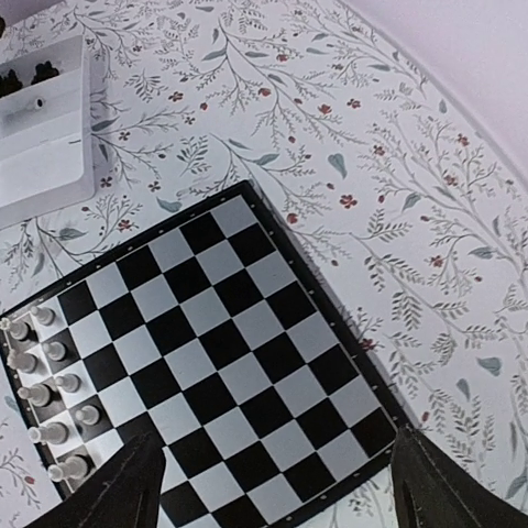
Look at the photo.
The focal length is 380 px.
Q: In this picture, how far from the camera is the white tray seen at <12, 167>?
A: 35.8 centimeters
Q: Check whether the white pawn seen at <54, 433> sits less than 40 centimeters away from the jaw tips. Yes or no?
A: Yes
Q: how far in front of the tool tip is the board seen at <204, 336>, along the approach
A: 17.7 centimeters
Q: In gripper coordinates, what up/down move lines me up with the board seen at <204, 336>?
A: 9.1 centimeters down
